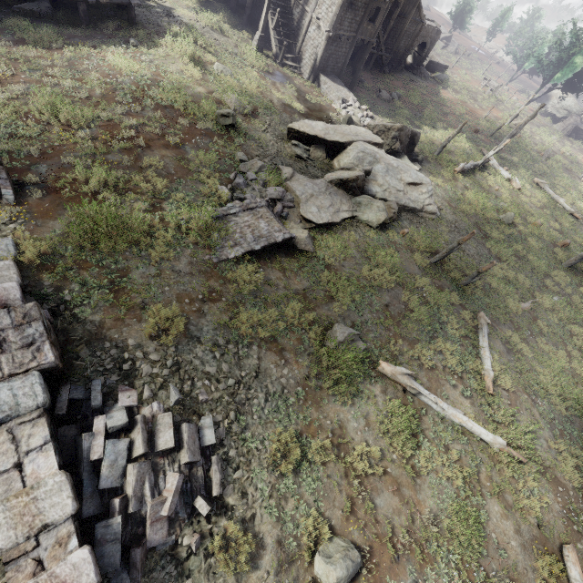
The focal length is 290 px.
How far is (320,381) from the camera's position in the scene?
849 centimetres

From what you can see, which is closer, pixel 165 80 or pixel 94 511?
pixel 94 511

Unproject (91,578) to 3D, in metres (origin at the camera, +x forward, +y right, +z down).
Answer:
(4.00, -2.74, 3.94)

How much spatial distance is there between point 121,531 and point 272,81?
80.4ft

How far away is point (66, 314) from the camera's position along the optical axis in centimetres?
654

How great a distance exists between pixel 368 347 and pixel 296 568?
5894mm

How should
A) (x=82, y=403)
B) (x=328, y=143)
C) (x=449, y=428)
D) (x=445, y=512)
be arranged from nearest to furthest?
(x=82, y=403), (x=445, y=512), (x=449, y=428), (x=328, y=143)

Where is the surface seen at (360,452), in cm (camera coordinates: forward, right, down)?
(750, 177, 413)

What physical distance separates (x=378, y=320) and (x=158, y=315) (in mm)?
7162

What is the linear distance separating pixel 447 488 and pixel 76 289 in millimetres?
10612

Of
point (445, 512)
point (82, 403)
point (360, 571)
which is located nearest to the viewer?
point (82, 403)

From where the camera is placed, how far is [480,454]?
28.1 feet

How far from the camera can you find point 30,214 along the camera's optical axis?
773cm

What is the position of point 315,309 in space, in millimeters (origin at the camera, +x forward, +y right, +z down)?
(10102, 837, 616)

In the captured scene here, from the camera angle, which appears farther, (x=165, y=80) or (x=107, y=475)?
(x=165, y=80)

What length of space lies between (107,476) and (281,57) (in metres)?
27.9

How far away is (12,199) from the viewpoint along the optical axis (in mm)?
7691

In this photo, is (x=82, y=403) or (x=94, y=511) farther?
(x=82, y=403)

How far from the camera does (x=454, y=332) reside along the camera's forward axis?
11250mm

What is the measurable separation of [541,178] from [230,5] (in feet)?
112

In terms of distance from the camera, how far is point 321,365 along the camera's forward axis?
8.66 meters

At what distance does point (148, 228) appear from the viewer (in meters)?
8.74

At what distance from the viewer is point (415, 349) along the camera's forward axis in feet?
32.9
